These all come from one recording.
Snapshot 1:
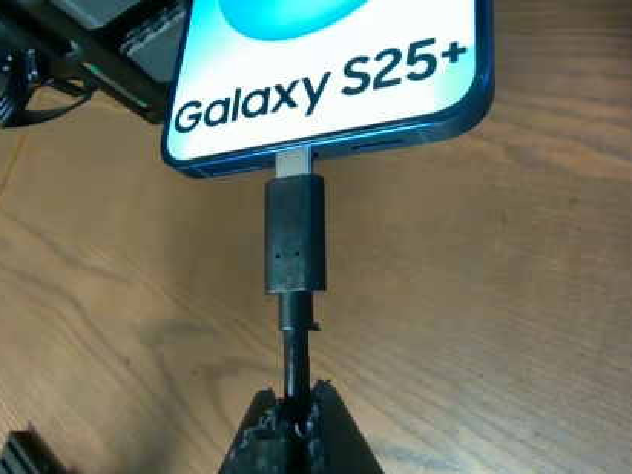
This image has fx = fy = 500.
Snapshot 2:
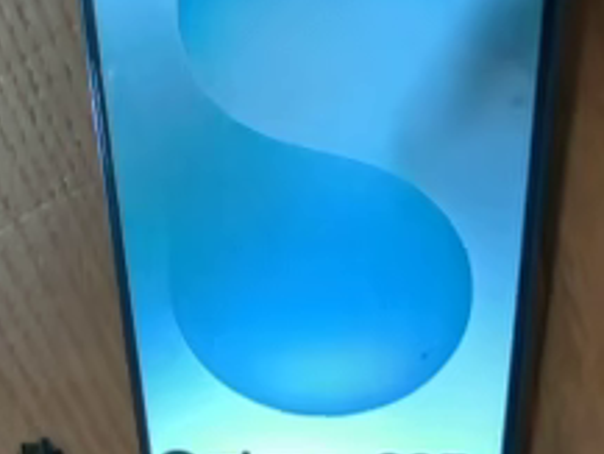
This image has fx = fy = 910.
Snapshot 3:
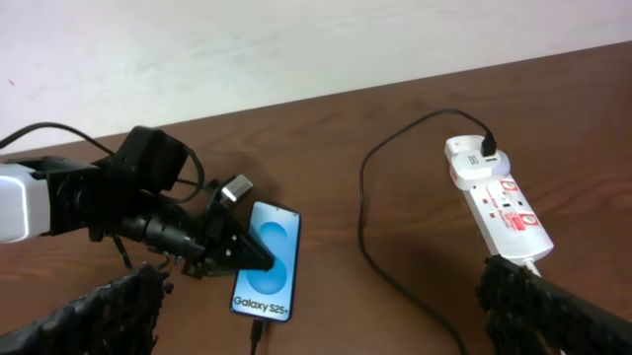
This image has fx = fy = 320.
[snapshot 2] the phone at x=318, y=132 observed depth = 15.4 cm
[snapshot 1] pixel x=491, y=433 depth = 27.6 cm
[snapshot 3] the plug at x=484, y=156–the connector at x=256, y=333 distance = 36.9 cm
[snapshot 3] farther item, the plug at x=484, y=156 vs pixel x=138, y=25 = pixel x=138, y=25
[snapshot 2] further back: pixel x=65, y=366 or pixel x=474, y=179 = pixel x=65, y=366
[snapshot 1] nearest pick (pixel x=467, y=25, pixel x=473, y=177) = pixel x=467, y=25
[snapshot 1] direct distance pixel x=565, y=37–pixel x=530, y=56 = 2.1 cm
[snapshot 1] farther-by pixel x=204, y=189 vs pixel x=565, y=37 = 15.6 cm
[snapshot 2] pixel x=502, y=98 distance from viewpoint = 15.1 cm
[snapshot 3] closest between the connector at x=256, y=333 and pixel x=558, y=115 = the connector at x=256, y=333
